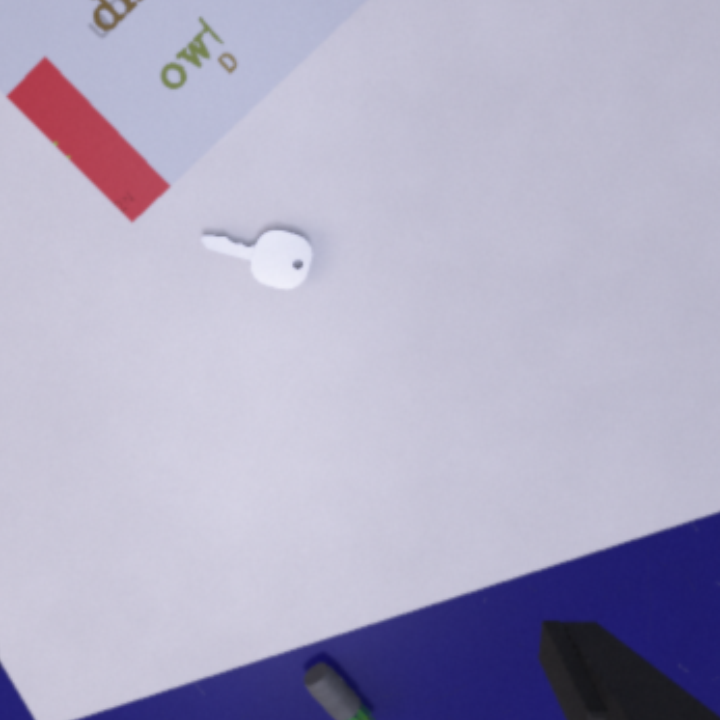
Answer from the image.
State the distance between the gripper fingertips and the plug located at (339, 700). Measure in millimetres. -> 301 mm
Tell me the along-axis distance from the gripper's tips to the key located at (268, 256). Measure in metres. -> 0.218 m
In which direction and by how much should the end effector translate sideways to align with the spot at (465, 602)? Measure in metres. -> right: 0.092 m
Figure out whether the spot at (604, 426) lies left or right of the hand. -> right
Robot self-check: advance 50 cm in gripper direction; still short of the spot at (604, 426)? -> no
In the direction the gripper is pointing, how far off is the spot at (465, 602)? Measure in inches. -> 9.0 in
